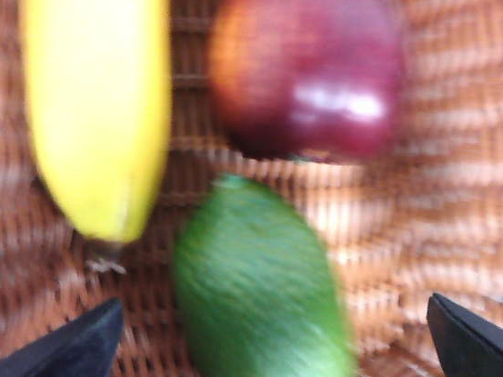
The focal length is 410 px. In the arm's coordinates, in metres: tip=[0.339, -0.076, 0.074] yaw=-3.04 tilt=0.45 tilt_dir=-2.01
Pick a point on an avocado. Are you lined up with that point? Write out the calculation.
Avocado: pixel (266, 326)
Where the gripper would land: (280, 307)
Error right in the picture ≈ -0.006 m
Error up in the picture ≈ -0.003 m
Picture right, in the arm's axes = (cos(yaw), sin(yaw)) = (cos(-3.04), sin(-3.04)) = (-0.995, -0.101)
Picture up, in the arm's axes = (-sin(yaw), cos(yaw)) = (0.101, -0.995)
Move = error right × picture right + error up × picture up = -0.006 × (-0.995, -0.101) + (-0.003) × (0.101, -0.995) = (0.006, 0.004) m
New position = tip + move = (0.339, -0.076) + (0.006, 0.004) = (0.345, -0.072) m
Length of the move = √(0.006² + 0.004²) = 0.007 m
Lined up (within 0.02 m)? 0.007 < 0.02, so yes
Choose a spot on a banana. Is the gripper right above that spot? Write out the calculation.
Banana: pixel (95, 44)
Where the gripper would land: (280, 307)
Error right in the picture ≈ -0.051 m
Error up in the picture ≈ 0.077 m
Picture right, in the arm's axes = (cos(yaw), sin(yaw)) = (cos(-3.04), sin(-3.04)) = (-0.995, -0.101)
Picture up, in the arm's axes = (-sin(yaw), cos(yaw)) = (0.101, -0.995)
Move = error right × picture right + error up × picture up = -0.051 × (-0.995, -0.101) + 0.077 × (0.101, -0.995) = (0.059, -0.071) m
New position = tip + move = (0.339, -0.076) + (0.059, -0.071) = (0.398, -0.147) m
Length of the move = √(0.059² + (-0.071)²) = 0.092 m
Lined up (within 0.02 m)? 0.092 ≥ 0.02, so no
